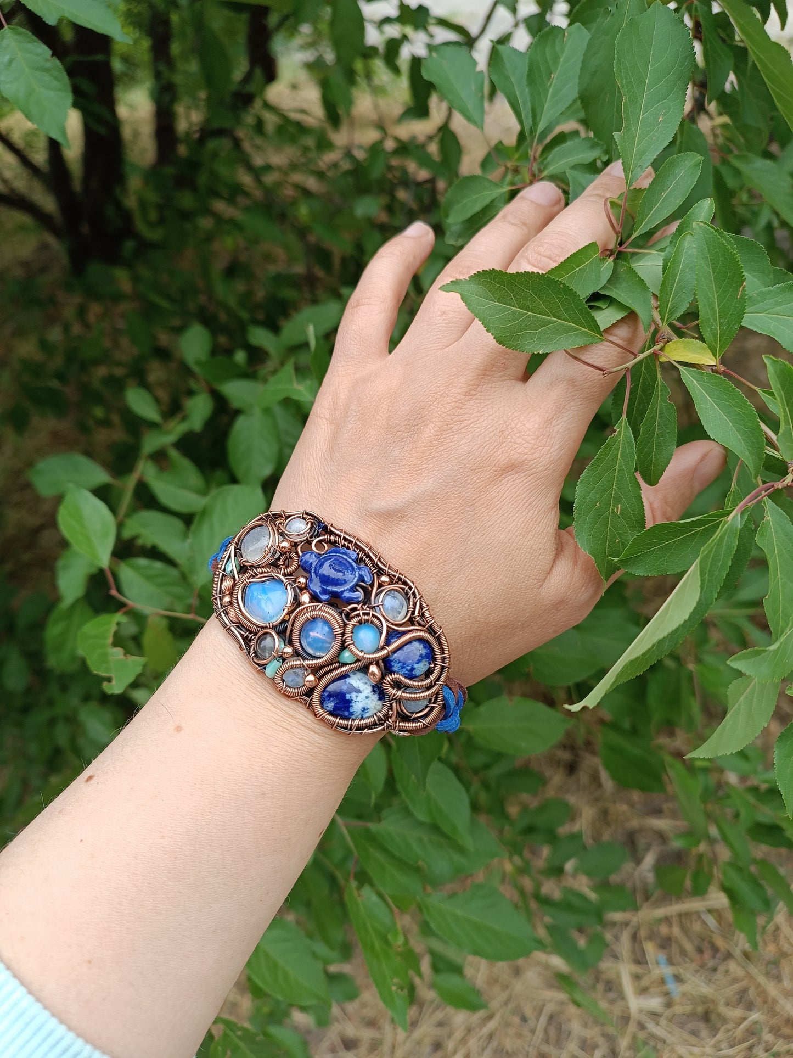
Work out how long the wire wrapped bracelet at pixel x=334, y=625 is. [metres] 0.070 meters
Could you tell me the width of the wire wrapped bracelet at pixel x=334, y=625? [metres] 0.039 meters
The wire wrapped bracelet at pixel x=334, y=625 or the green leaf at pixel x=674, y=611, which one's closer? The green leaf
